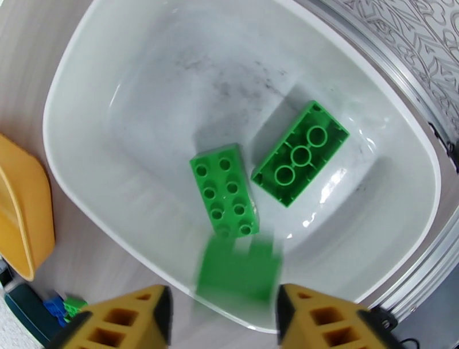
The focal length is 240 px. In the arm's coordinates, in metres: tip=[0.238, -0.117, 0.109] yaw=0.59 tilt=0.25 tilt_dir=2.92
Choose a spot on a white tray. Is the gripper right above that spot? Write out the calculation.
White tray: pixel (115, 69)
Going straight down, the gripper lands at: (250, 221)
Error right in the image ≈ -0.105 m
Error up in the image ≈ 0.109 m
Image right, in the arm's axes = (cos(yaw), sin(yaw)) = (cos(0.59), sin(0.59)) = (0.831, 0.556)
Image up, in the arm's axes = (-sin(yaw), cos(yaw)) = (-0.556, 0.831)
Move = error right · image right + error up · image up = -0.105 · (0.831, 0.556) + 0.109 · (-0.556, 0.831) = (-0.148, 0.032) m
Target = tip + move = (0.238, -0.117) + (-0.148, 0.032) = (0.090, -0.085) m
Distance to move = √((-0.148)² + 0.032²) = 0.151 m
Lined up (within 0.02 m)? 0.151 ≥ 0.02, so no
